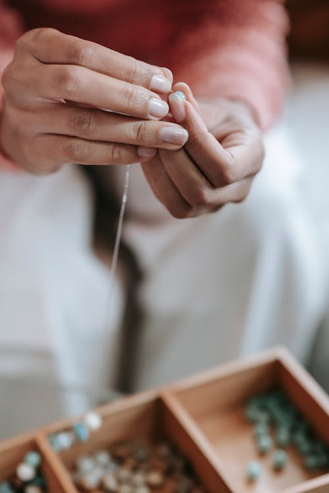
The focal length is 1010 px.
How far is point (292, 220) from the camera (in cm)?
68.3
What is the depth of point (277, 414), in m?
0.53
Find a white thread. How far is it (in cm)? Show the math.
Pixel: (119, 231)
Opposite edges: (110, 304), (128, 164)
Span in the image = √((128 − 110)² + (304 − 164)²) = 141 px
Actual span ≈ 7.5 cm
Distance from the camera = focal length × actual span ÷ span in the image = 1010 × 7.5 ÷ 141 = 53.7 cm
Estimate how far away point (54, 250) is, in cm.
65.4
